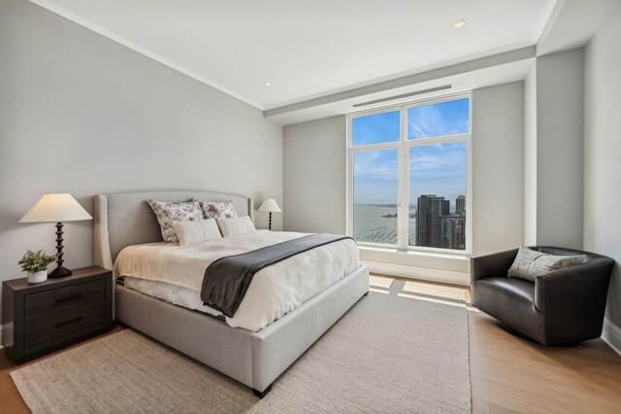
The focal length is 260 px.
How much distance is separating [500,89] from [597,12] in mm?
1407

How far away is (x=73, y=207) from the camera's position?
7.25ft

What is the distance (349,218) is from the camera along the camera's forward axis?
493cm

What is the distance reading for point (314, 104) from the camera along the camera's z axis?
4406 mm

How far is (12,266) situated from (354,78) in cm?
421

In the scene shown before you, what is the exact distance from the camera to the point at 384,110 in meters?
4.57

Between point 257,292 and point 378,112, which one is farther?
point 378,112

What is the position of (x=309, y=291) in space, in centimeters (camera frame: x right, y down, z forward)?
(-1, 69, 218)

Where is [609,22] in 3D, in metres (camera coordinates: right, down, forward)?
(2.60, -1.60, 2.29)

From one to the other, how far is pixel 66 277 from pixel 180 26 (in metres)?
2.56

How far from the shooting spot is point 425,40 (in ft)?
9.42

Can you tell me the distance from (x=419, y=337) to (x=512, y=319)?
0.83m

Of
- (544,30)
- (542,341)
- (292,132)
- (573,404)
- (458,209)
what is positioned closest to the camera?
(573,404)

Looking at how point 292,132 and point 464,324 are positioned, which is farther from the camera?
point 292,132

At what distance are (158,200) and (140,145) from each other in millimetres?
671

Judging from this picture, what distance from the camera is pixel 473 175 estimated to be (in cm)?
383

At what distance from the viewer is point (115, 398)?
1622 millimetres

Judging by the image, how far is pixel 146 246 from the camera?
2.66 metres

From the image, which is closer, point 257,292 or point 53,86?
point 257,292

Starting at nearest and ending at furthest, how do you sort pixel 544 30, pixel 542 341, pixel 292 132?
1. pixel 542 341
2. pixel 544 30
3. pixel 292 132

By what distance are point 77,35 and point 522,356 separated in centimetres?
488

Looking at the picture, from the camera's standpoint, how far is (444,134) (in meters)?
4.11

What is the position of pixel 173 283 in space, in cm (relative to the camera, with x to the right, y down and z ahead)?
(-111, 62, 213)
